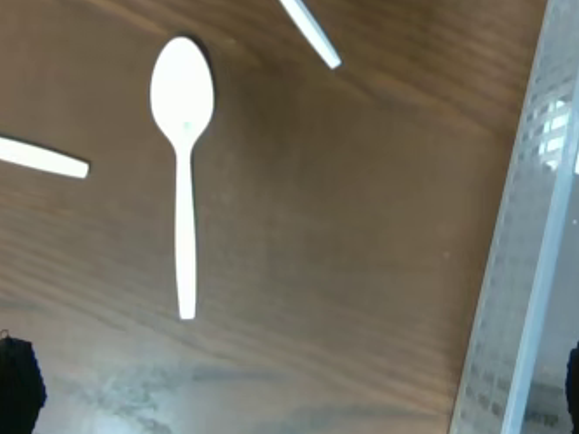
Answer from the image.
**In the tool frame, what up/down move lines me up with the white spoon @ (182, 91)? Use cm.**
It's 4 cm down.

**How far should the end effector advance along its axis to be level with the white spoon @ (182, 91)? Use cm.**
Around 26 cm forward.

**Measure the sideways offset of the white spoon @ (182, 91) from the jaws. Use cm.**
I'd say 7 cm left.

